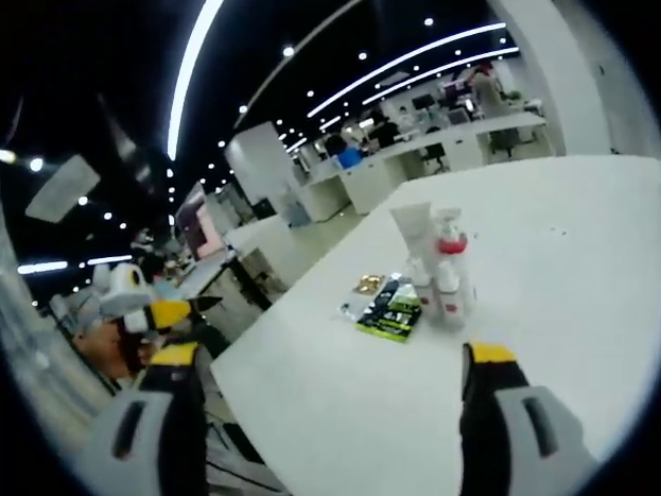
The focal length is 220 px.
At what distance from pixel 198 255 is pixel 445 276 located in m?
0.81

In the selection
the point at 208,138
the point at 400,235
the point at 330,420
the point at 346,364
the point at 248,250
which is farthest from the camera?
the point at 208,138

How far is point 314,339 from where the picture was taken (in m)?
0.42

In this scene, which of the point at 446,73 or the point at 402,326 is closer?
the point at 402,326

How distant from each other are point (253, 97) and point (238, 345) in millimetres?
3915

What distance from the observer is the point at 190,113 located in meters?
2.55

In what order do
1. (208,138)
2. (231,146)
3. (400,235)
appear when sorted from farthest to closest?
(231,146) > (208,138) > (400,235)

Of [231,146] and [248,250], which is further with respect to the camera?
[231,146]

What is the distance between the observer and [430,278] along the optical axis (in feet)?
0.92

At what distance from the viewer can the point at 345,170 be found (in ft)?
9.63

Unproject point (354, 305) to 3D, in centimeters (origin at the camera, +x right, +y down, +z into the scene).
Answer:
(5.1, 12.1, 45.7)

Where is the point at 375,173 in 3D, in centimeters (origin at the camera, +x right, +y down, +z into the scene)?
(54.9, -92.0, 260.8)

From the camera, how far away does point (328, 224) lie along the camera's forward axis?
3.66 m

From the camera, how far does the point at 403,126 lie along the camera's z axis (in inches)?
189.56

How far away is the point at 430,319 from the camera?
31.5 centimetres

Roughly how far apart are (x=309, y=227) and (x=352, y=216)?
1.00 metres

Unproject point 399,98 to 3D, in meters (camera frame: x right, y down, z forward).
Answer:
(1.844, -4.044, 4.799)

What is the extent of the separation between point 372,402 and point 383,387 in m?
0.03

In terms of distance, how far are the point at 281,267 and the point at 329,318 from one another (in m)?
1.79

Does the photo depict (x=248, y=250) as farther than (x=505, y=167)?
Yes

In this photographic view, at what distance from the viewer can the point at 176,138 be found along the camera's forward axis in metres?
2.40

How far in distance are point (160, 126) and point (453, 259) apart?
12.355ft

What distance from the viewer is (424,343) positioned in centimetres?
29.1
